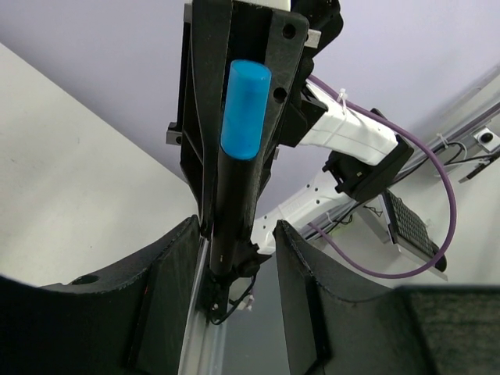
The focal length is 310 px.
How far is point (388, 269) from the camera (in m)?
1.142
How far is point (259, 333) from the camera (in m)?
0.665
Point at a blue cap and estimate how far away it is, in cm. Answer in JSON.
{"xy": [248, 85], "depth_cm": 10.7}
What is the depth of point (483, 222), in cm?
103.7
